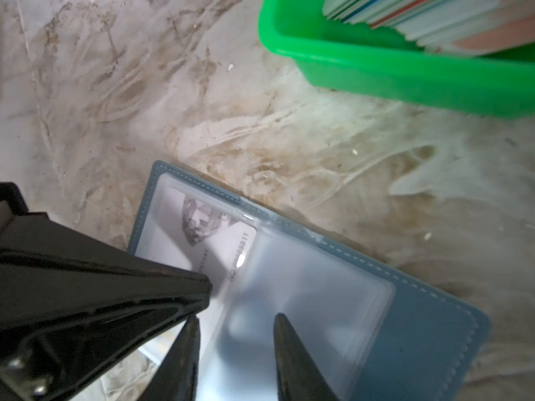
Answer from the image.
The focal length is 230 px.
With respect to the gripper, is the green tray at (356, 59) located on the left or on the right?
right
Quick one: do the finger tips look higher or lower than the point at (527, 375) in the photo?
higher
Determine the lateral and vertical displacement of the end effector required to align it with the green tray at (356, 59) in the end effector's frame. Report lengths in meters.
0.032 m to the right / 0.092 m up
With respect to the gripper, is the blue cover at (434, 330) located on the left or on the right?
right
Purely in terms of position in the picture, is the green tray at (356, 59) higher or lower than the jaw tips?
higher
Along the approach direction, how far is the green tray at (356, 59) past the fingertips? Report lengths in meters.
0.009 m
